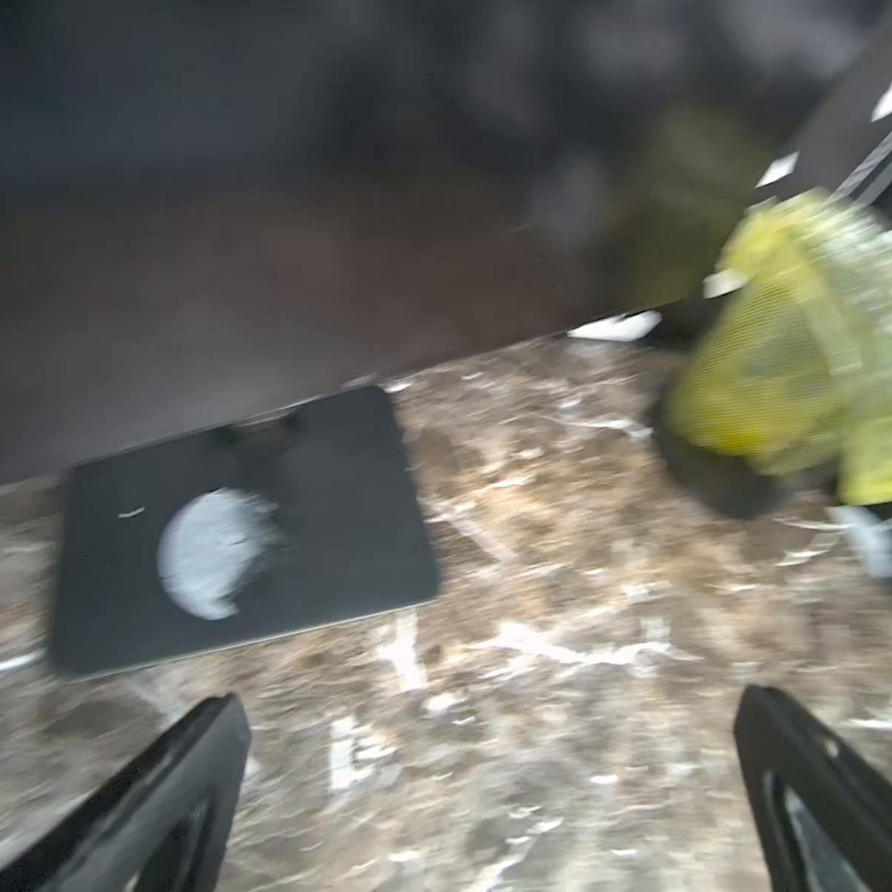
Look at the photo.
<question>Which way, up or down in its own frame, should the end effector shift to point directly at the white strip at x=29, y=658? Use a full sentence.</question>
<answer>In the gripper's own frame, the vertical direction toward the white strip at x=29, y=658 is down.</answer>
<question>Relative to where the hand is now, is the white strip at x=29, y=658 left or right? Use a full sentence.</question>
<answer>From the hand's current position, the white strip at x=29, y=658 is to the left.</answer>
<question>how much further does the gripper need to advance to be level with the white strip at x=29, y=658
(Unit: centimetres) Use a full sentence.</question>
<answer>The gripper's remaining advance to be level with the white strip at x=29, y=658 is 14.2 centimetres.</answer>
